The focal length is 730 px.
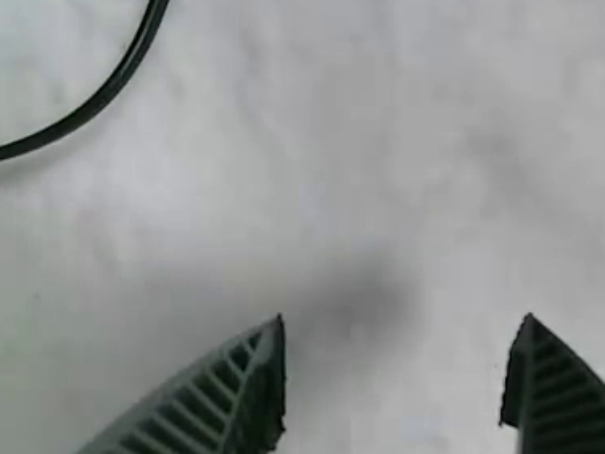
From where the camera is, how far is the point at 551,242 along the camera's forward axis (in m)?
0.137

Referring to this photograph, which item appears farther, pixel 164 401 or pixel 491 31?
pixel 491 31

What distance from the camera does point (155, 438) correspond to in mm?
97

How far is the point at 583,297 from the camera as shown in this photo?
0.138 m

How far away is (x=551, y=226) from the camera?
137mm

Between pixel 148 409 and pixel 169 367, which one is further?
pixel 169 367

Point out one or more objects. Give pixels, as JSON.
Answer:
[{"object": "black cord", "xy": [134, 60]}]

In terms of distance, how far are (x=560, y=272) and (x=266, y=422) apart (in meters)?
0.063

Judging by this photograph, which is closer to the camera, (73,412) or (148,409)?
(148,409)

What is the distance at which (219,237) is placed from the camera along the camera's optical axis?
14.7cm

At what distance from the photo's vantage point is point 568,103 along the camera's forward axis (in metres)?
0.134

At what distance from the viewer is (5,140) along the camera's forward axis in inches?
6.02

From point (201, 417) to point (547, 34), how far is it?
0.091m

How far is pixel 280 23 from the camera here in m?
0.141

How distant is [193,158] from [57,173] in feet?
0.096

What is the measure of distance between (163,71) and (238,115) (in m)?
0.018

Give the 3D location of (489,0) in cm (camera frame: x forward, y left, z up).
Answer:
(13.5, -3.5, 4.2)

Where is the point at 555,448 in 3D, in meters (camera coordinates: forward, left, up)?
(0.097, -0.033, -0.029)
